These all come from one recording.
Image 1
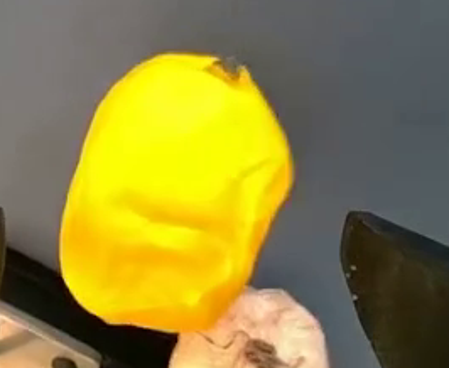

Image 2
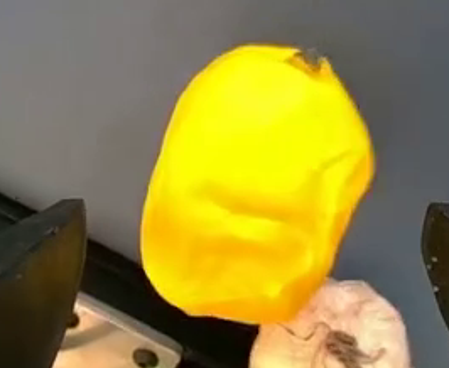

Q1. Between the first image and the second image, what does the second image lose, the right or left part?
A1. Right

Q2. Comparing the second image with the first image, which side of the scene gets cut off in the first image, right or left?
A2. Left

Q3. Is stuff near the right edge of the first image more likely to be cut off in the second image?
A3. Yes

